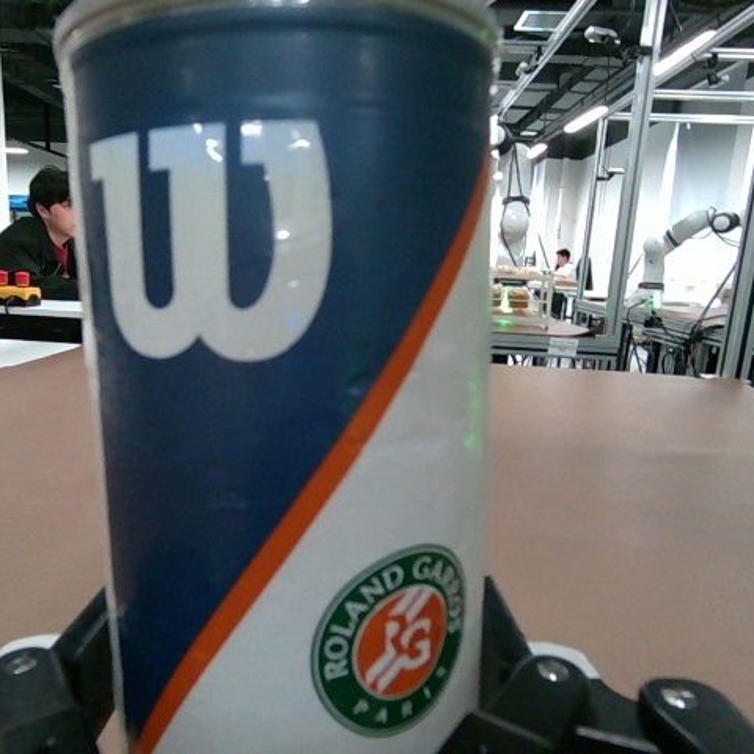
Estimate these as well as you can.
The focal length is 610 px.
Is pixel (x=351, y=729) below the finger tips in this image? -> yes
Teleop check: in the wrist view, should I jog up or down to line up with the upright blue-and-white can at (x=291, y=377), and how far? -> up 70 millimetres
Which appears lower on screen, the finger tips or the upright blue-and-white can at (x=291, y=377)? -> the finger tips
